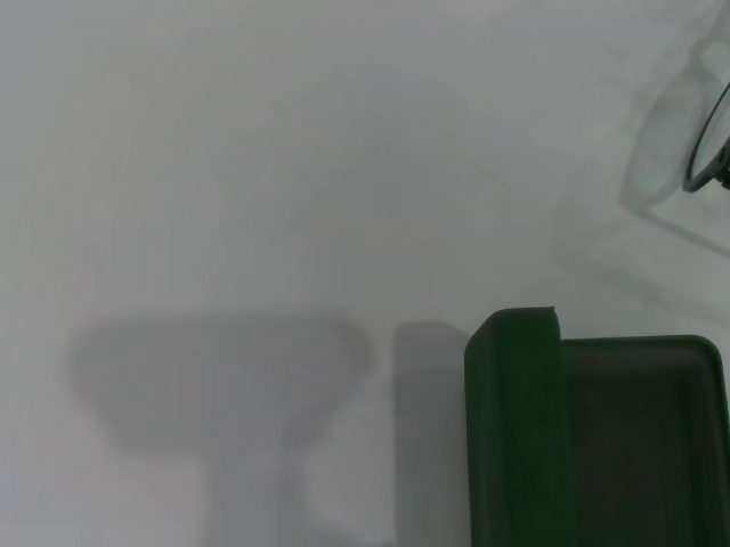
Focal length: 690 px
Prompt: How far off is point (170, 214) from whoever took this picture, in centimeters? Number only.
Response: 27.4

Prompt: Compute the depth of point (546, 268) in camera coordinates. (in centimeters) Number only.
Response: 25.8

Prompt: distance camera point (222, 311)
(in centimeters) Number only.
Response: 26.3

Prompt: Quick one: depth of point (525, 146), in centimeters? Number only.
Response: 27.0

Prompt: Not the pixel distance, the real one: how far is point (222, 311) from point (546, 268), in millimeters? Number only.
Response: 122

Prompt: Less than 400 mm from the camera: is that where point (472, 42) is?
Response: Yep

